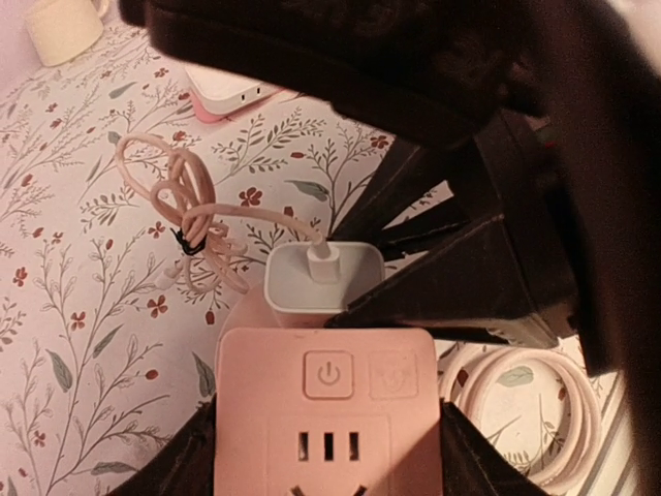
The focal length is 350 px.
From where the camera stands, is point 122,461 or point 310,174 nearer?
point 122,461

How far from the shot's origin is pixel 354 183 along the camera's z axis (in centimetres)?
23.7

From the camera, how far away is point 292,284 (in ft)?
0.394

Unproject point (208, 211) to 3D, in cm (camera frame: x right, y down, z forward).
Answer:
(-4.2, -1.1, 11.9)

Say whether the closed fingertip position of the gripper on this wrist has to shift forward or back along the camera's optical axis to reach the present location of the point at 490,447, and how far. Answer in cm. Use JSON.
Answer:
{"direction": "back", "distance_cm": 2.8}

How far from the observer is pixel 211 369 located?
0.590 feet

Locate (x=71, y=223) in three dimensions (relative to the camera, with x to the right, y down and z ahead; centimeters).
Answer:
(-19.7, -1.5, 22.3)

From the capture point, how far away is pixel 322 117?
26.8cm

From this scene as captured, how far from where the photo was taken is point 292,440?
0.255 feet

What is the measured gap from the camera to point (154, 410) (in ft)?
0.547

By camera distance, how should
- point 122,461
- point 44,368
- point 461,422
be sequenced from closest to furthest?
point 461,422 → point 122,461 → point 44,368

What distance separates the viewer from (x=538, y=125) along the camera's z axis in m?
0.068

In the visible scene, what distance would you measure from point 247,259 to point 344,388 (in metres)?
0.140

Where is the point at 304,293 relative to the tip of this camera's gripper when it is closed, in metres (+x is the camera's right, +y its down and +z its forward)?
(-0.008, -0.035, 0.025)

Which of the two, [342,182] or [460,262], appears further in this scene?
[342,182]

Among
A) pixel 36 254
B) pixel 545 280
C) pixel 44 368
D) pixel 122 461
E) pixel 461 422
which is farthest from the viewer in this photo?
pixel 36 254

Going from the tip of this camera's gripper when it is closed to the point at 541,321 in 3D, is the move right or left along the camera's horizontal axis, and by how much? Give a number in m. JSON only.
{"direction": "right", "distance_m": 0.045}

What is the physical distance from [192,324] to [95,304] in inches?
2.92

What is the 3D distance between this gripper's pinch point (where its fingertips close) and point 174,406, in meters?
0.120

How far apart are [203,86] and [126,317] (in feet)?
0.537

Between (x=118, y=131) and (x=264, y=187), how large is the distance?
160 mm

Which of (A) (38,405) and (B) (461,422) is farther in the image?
(A) (38,405)

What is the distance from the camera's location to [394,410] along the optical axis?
0.082m

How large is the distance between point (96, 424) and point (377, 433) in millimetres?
180

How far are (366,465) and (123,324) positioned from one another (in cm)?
17.7

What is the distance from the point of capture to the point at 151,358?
18.1cm

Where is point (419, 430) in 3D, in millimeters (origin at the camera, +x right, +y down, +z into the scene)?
(24, 48, 80)
